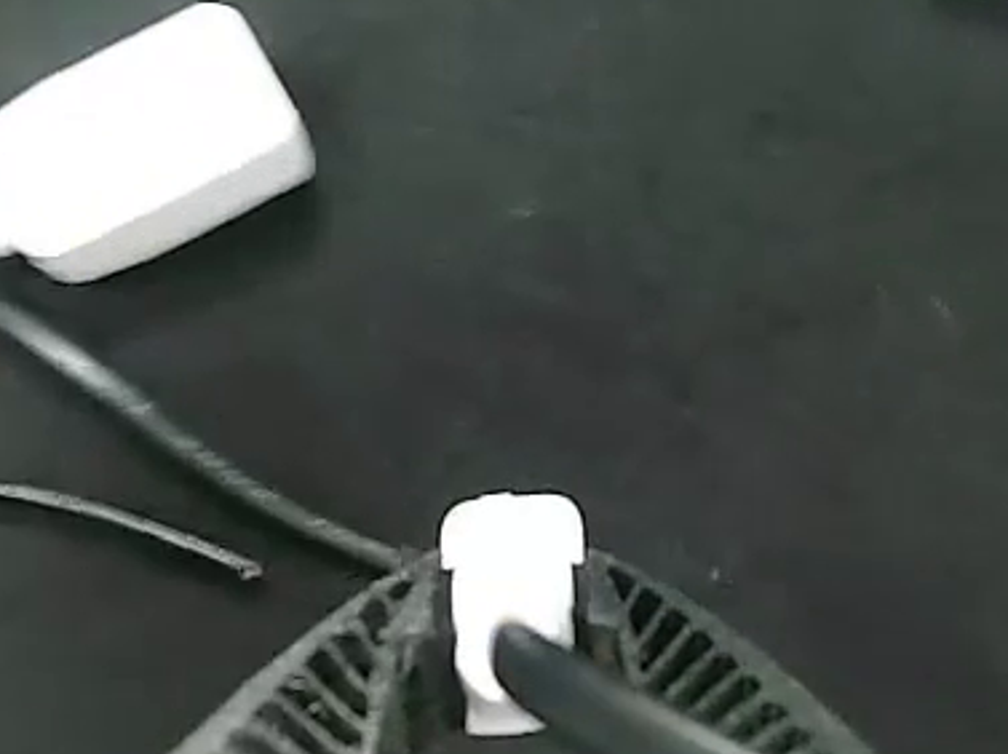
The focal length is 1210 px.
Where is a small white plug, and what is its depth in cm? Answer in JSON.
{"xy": [512, 546], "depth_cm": 12.8}
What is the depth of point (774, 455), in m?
0.21
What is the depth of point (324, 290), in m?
0.22
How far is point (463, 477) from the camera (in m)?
0.21
